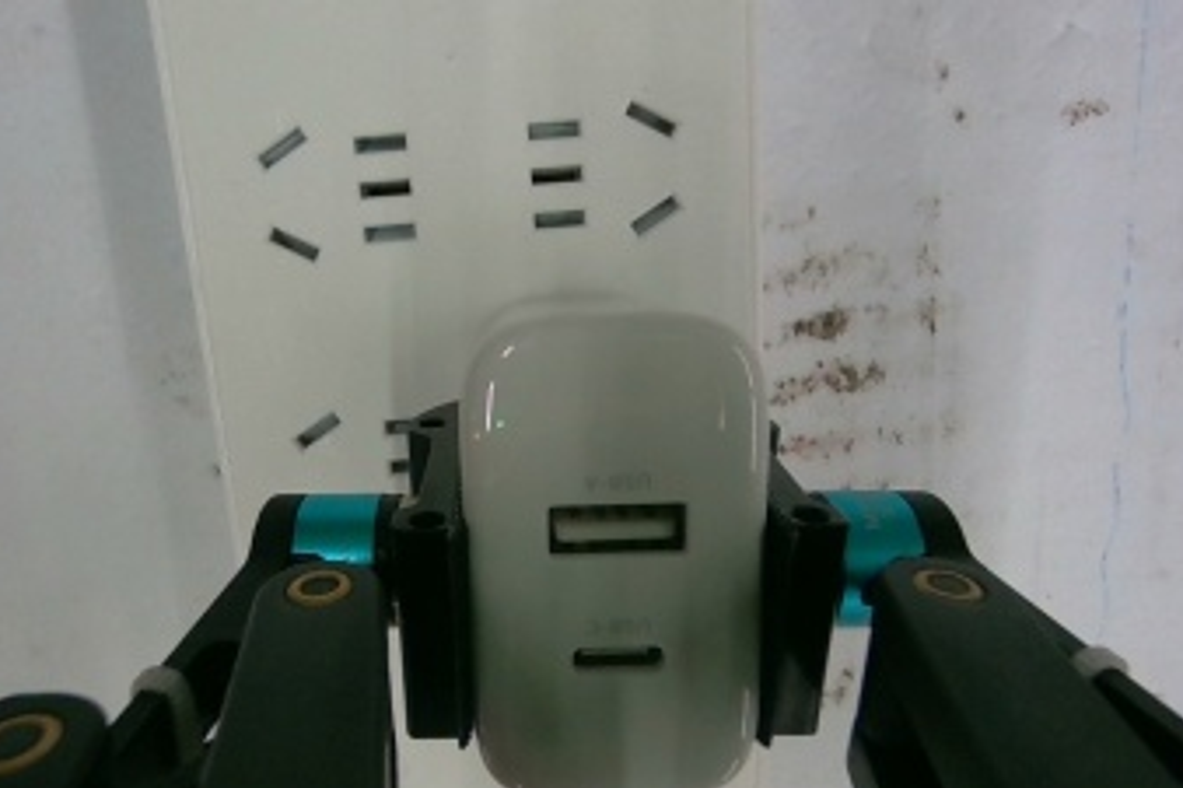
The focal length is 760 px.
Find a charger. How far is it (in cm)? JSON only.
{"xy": [614, 404], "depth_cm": 7.5}
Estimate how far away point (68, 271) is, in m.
0.141
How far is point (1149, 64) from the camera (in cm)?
13.8
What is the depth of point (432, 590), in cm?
7.7
